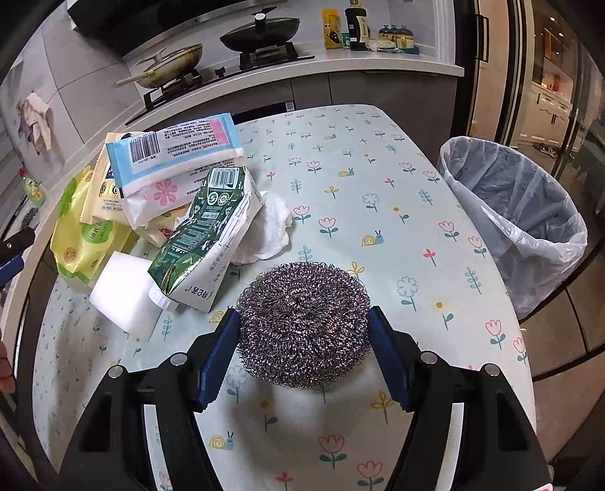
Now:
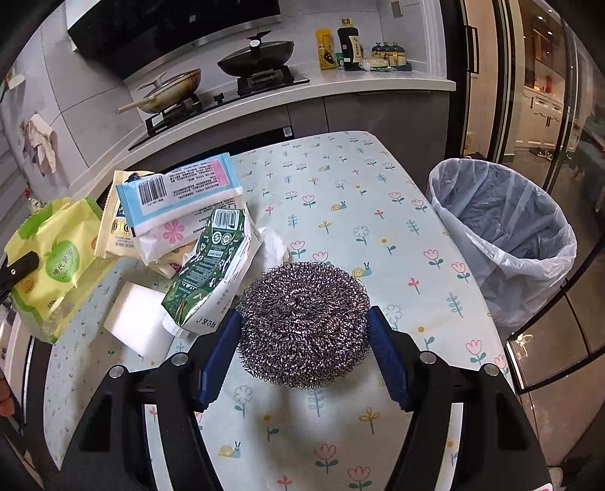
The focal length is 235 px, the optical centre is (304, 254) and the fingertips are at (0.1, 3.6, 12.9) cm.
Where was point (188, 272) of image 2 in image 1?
[179, 236]
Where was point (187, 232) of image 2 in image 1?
[180, 193]
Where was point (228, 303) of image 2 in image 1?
[222, 270]
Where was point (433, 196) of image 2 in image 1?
[445, 169]
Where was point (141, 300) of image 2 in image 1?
[128, 270]
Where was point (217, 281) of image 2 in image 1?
[211, 243]
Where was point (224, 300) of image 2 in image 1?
[217, 266]
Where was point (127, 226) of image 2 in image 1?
[116, 188]
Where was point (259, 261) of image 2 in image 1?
[259, 224]
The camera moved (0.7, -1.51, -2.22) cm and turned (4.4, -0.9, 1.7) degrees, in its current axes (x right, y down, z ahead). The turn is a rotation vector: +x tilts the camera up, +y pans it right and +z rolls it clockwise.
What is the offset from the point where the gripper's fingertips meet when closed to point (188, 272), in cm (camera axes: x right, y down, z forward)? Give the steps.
In image 1: (179, 236)
Lens distortion: too large to triangulate
Depth ≈ 19.7 cm
Right of the camera ≈ -10.6 cm
Down from the camera ≈ 1.7 cm
Offset = (right, down, depth) − fingertips = (-10.6, 1.7, 19.7) − (0.1, 3.6, 12.9) = (-10.7, -1.9, 6.8) cm
Between the fingers? no
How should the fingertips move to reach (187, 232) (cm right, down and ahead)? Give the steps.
In image 1: (180, 193)
Lens distortion: too large to triangulate
Depth ≈ 21.1 cm
Right of the camera ≈ -11.5 cm
Down from the camera ≈ -2.1 cm
Offset = (right, down, depth) − fingertips = (-11.5, -2.1, 21.1) − (0.1, 3.6, 12.9) = (-11.6, -5.7, 8.2) cm
Between the fingers? no
